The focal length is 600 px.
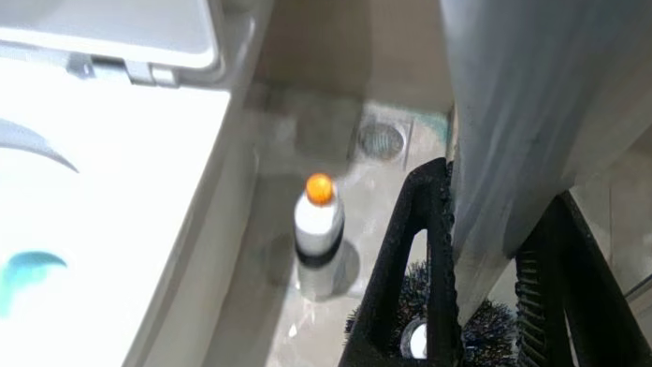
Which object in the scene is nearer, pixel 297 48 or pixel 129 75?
pixel 129 75

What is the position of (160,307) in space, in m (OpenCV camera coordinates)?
(-0.135, 0.103, 0.525)

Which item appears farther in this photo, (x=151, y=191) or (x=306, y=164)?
(x=306, y=164)

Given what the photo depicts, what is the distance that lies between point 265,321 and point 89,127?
1.438 ft

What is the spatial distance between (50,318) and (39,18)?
12.82 inches

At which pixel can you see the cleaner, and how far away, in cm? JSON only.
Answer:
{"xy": [318, 233], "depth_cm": 73.3}

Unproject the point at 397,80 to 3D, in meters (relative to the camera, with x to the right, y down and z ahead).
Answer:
(0.123, -0.174, 1.032)

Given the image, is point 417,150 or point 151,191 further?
point 417,150

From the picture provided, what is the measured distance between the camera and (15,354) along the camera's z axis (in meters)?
0.668

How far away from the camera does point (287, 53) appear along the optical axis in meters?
1.037

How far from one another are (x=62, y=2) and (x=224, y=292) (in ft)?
1.637

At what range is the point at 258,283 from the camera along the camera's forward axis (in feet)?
3.087

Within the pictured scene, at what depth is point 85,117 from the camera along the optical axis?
1.891 feet

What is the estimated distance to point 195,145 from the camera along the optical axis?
1.859 ft

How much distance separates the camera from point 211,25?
52.0 centimetres

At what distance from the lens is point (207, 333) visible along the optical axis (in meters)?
0.867

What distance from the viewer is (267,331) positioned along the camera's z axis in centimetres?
90.3

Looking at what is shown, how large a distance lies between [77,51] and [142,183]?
0.130 m
